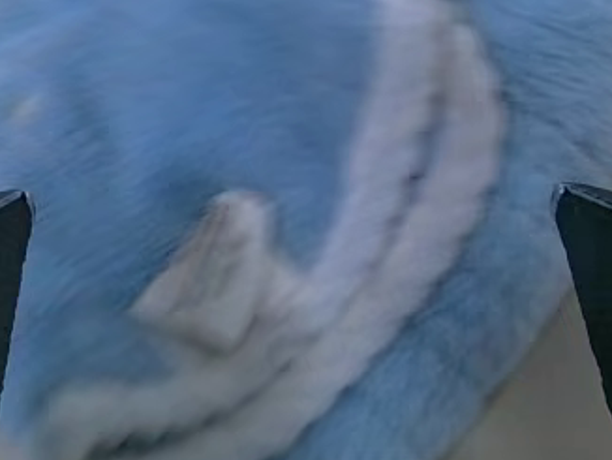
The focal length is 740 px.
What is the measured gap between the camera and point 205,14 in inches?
5.99

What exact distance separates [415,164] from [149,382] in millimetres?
57

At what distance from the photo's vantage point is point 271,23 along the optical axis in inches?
5.74

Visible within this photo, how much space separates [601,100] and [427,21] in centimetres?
3.4

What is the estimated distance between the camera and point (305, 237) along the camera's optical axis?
0.126 m

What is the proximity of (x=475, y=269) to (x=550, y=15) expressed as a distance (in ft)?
0.157

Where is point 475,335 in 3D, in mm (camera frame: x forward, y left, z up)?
(112, -24, -15)

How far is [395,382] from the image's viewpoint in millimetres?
112

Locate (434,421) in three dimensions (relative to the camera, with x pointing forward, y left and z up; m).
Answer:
(0.109, -0.018, -0.026)

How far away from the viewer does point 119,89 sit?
0.490ft

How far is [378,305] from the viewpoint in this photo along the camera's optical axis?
0.118 meters

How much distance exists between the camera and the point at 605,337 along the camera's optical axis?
0.302 feet

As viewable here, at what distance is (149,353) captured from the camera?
0.404ft

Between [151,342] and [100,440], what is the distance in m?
0.017

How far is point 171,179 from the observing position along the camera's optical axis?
0.136m

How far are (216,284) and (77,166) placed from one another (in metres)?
0.041

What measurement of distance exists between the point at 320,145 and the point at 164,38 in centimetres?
4.6

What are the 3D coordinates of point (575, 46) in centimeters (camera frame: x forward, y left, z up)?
(12.6, -4.5, 3.1)
